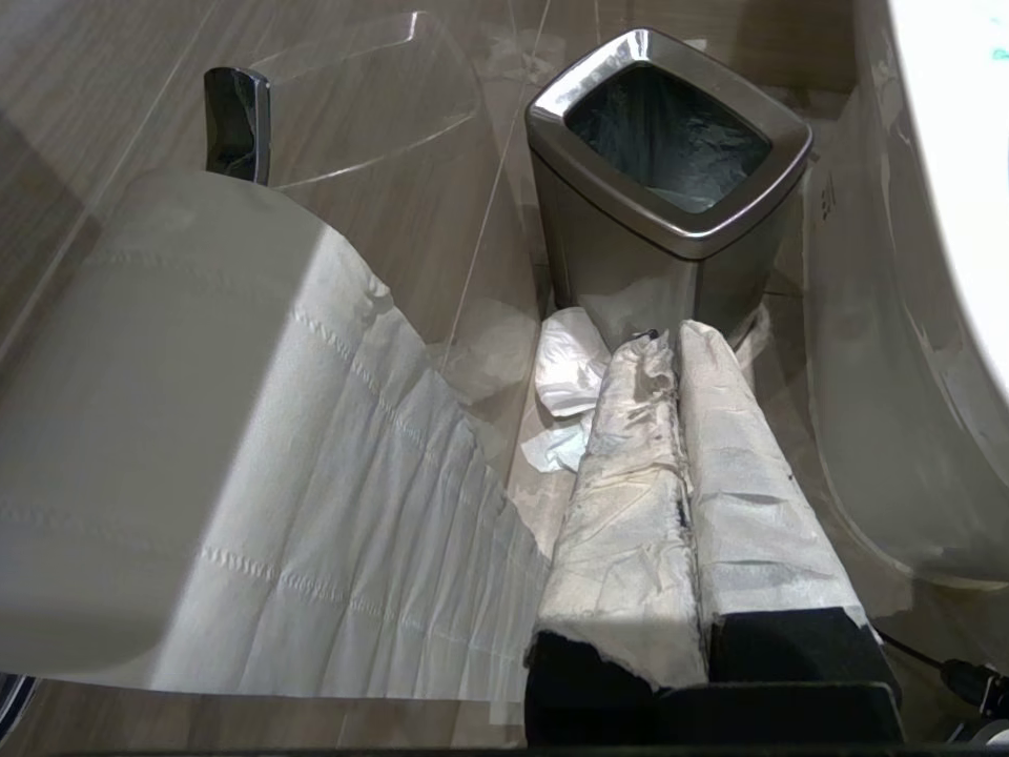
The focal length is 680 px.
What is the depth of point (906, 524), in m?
0.597
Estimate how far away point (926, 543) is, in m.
0.585
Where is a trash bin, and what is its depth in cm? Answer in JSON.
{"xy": [670, 148], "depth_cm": 69.9}
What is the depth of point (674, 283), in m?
0.628
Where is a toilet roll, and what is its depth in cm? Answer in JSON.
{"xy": [291, 455], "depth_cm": 14.8}
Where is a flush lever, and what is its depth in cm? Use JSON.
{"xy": [235, 85], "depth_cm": 15.0}
